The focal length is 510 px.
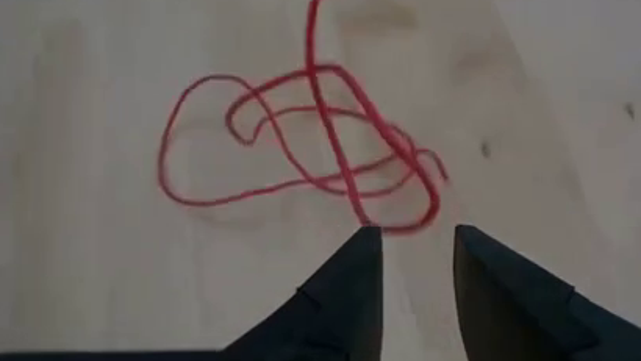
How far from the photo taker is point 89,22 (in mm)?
307

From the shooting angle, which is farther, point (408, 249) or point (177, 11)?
point (177, 11)

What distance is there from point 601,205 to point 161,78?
228mm

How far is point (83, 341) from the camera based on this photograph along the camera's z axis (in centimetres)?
22.7

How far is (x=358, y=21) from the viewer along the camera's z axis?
275 mm

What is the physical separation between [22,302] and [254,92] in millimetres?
142

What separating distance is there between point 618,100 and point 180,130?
0.710 ft

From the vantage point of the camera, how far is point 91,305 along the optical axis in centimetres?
23.3

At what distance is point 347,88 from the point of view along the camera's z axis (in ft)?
0.844

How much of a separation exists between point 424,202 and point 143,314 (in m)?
0.131

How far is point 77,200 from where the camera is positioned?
0.843 feet

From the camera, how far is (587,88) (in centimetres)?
23.4

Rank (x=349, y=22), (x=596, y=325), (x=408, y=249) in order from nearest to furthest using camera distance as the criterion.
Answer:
(x=596, y=325)
(x=408, y=249)
(x=349, y=22)

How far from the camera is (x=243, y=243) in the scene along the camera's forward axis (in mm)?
233

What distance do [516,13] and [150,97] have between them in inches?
7.88

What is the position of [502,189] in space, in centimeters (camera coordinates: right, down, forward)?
(8.2, 0.4, 22.1)

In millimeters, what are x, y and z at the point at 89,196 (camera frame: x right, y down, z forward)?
(-111, 7, 257)

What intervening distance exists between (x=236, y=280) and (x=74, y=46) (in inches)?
6.95

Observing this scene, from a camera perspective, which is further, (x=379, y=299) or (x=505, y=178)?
(x=505, y=178)

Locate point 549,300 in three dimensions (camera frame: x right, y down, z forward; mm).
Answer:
(32, 17, 68)

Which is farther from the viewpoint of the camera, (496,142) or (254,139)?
(254,139)

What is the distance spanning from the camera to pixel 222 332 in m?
0.218

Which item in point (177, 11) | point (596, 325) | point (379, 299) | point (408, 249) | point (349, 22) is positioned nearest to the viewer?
point (596, 325)
